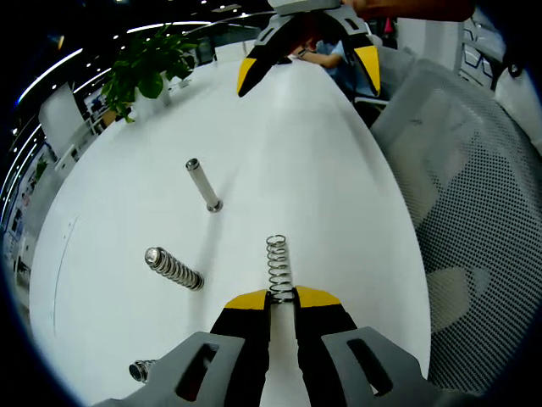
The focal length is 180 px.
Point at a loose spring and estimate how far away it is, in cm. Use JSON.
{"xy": [278, 268], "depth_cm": 13.4}
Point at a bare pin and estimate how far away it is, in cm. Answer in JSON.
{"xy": [202, 186], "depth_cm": 14.5}
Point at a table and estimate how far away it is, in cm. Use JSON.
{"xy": [356, 194], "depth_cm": 17.1}
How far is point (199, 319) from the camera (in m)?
0.112
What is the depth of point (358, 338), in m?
0.049
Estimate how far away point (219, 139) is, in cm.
25.3
